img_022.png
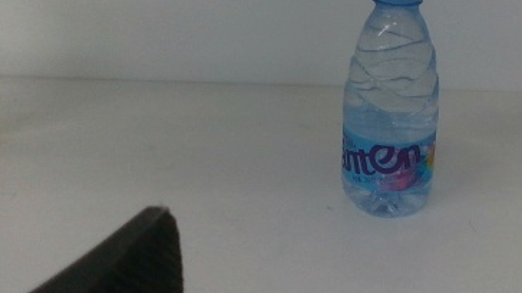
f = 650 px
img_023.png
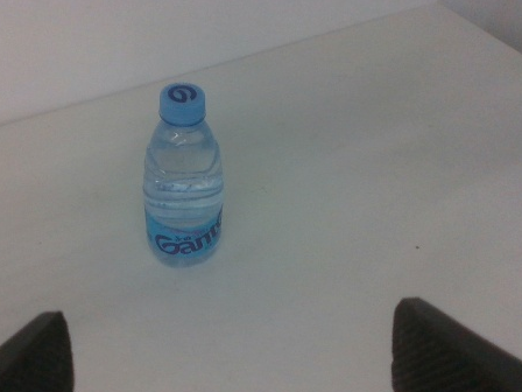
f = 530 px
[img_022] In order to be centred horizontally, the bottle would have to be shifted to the left.
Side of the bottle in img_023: left.
